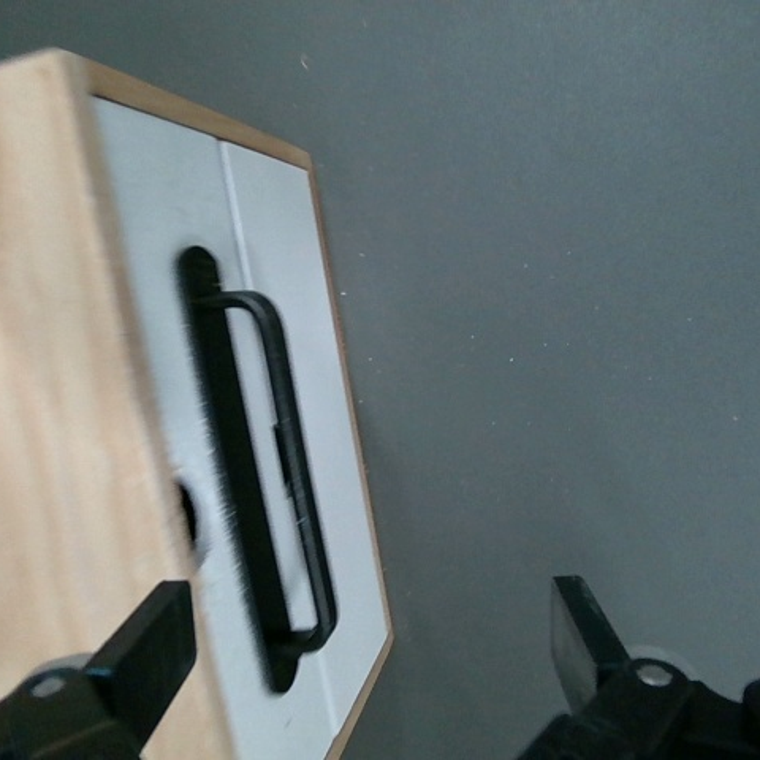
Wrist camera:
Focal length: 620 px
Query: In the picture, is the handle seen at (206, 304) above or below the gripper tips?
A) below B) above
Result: B) above
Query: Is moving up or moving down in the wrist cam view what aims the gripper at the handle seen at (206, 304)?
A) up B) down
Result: A) up
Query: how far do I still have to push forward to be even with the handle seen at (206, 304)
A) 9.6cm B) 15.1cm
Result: A) 9.6cm
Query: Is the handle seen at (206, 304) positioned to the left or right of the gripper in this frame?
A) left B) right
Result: A) left
